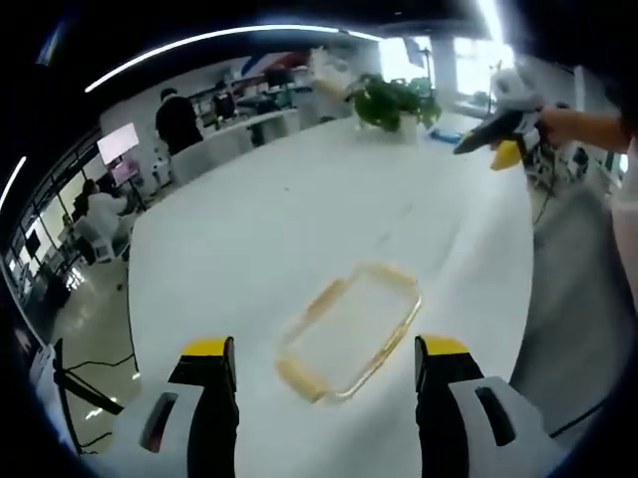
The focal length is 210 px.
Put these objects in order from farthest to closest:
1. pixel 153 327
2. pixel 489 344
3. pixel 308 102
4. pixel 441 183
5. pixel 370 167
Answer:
pixel 308 102
pixel 370 167
pixel 441 183
pixel 153 327
pixel 489 344

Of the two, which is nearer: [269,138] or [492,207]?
[492,207]

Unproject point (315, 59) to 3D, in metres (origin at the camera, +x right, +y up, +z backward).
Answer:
(-0.077, 1.385, -1.195)

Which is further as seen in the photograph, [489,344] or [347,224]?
[347,224]

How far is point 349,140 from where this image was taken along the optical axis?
84.4 centimetres

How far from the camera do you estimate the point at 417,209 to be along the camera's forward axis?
1.325ft

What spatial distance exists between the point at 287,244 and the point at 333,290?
13.5cm

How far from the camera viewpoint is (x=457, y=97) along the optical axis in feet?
8.23

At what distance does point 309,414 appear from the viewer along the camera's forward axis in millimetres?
167

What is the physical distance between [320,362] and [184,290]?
286mm

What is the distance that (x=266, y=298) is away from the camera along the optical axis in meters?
0.30

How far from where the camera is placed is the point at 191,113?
5.425 feet

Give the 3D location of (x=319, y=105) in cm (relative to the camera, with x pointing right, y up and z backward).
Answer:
(-4.9, 109.9, -149.2)

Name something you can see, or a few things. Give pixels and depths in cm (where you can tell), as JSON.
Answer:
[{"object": "clear plastic food container", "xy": [348, 329]}, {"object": "leafy potted plant", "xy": [392, 99], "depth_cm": 63.5}, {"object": "smooth white table", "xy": [298, 219], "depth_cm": 43.6}]

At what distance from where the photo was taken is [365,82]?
0.69m

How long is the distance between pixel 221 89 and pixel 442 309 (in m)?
5.44

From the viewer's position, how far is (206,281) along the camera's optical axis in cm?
33.8

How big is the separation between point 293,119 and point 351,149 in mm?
2697
